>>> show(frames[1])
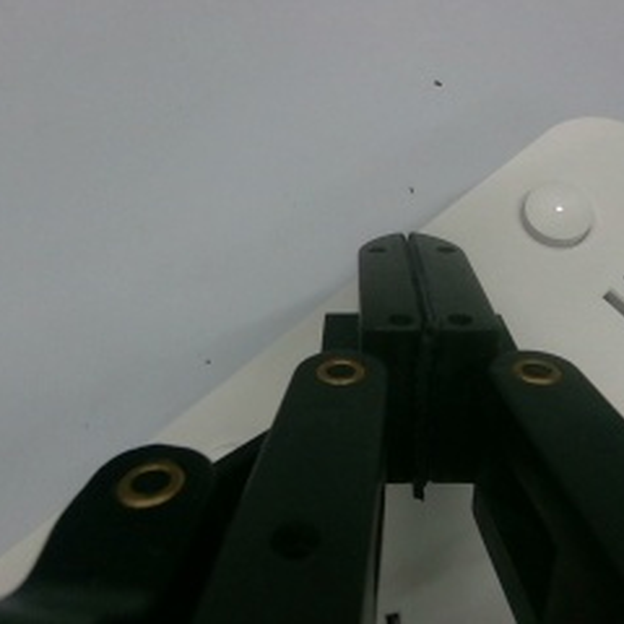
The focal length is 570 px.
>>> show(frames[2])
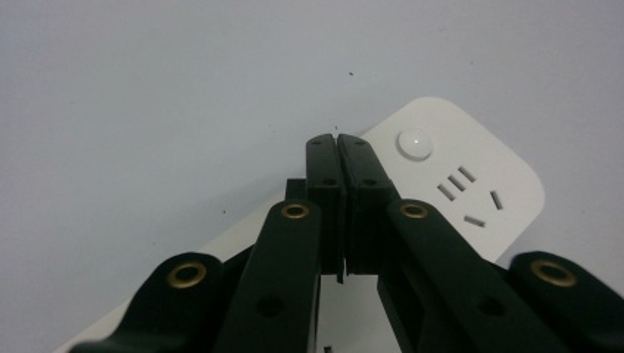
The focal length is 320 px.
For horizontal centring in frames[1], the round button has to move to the left.
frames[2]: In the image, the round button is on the right.
